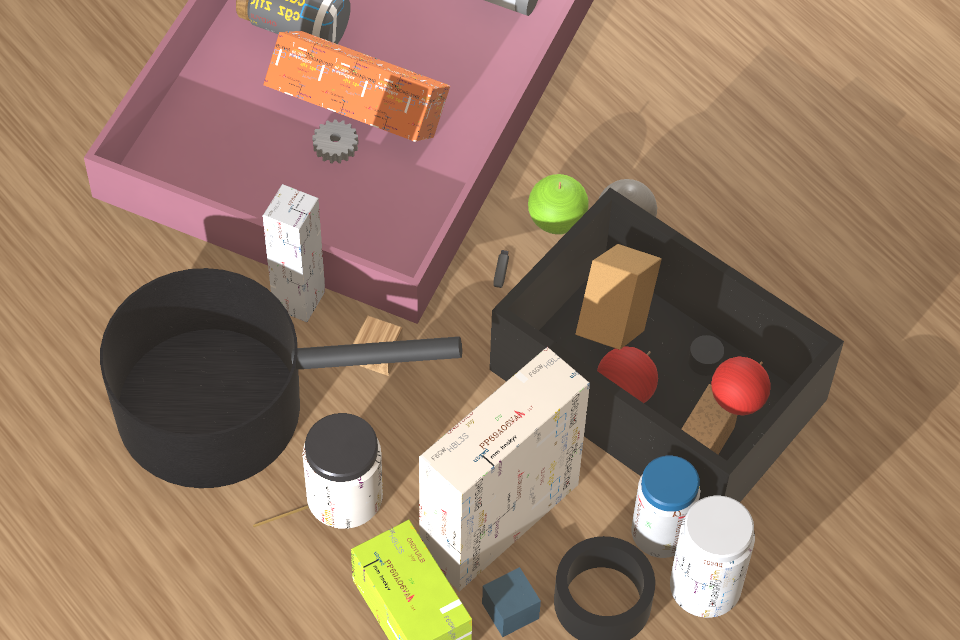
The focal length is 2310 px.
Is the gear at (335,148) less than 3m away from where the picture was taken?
Yep.
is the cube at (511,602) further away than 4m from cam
Nope.
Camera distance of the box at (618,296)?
2.39m.
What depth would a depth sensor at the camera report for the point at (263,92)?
2.65m.
